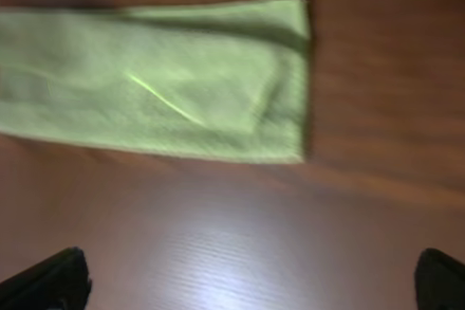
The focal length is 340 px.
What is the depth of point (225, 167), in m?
0.279
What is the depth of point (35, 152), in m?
0.341
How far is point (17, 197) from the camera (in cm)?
35.1
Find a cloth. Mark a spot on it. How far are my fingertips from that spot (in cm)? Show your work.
Where the fingertips would meet: pixel (245, 275), depth ≈ 9.5 cm
Cloth: pixel (175, 81), depth ≈ 28.6 cm
Ahead = object depth - fingertip depth = 28.6 - 9.5 = 19.1 cm
Right of the fingertips ≈ -5.8 cm
Down from the fingertips ≈ -9.1 cm
Total distance = √(ahead² + right² + down²) = √(19.1² + (-5.8)² + (-9.1)²) = 21.9 cm
